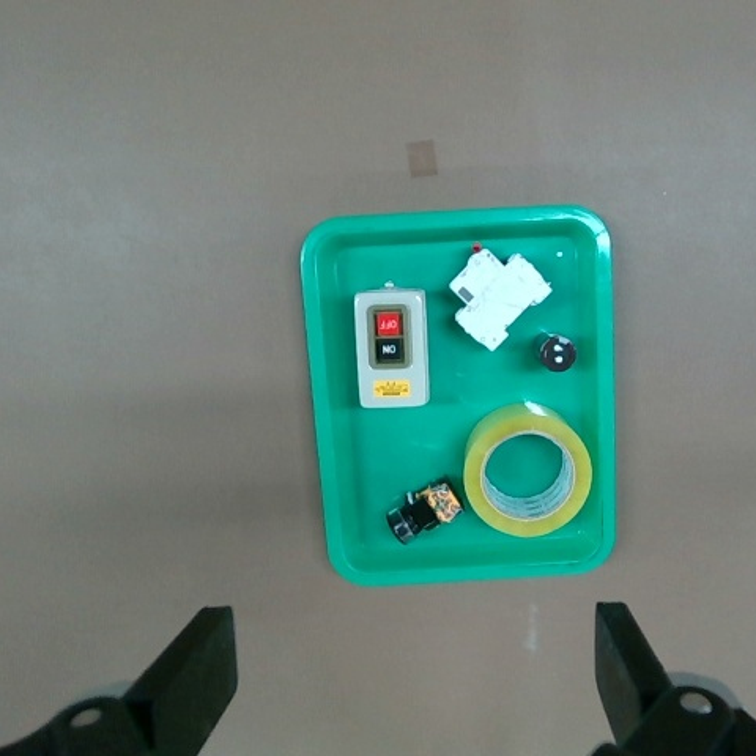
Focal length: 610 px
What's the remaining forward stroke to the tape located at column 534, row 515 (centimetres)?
37.2 centimetres.
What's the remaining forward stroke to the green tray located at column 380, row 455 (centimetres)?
40.7 centimetres.
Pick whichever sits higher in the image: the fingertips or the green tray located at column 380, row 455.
The green tray located at column 380, row 455.
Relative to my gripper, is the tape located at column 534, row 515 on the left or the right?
Right.
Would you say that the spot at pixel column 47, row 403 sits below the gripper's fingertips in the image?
No.
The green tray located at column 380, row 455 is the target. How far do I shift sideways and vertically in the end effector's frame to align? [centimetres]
6.2 centimetres to the left, 4.0 centimetres down.
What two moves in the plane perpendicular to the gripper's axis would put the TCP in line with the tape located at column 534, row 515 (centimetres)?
7.9 centimetres to the right, 8.7 centimetres down.
